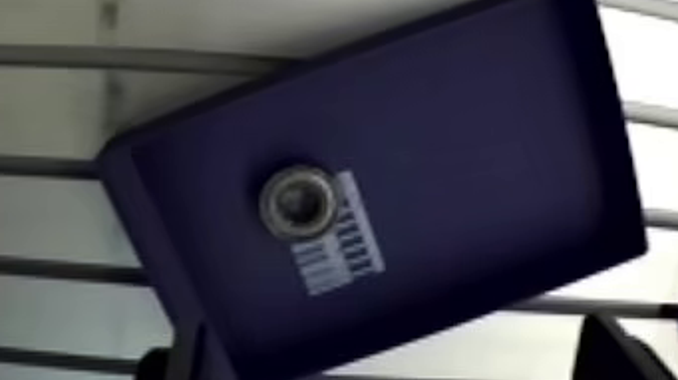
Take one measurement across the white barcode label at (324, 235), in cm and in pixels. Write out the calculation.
Physical size ≈ 3.6 cm
Endpoints: (290, 248), (367, 220)
Size in the image = √((367 − 290)² + (248 − 220)²) = 82 px
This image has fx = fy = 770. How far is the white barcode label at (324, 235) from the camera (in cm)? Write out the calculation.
Distance = focal length × physical size / size in the image = 770 × 3.6 / 82 = 33.8 cm
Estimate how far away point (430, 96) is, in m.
0.31
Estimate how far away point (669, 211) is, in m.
0.34
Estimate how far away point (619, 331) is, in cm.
15.0
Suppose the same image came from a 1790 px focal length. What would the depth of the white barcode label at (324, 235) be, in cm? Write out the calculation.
Distance = focal length × physical size / size in the image = 1790 × 3.6 / 82 = 78.6 cm
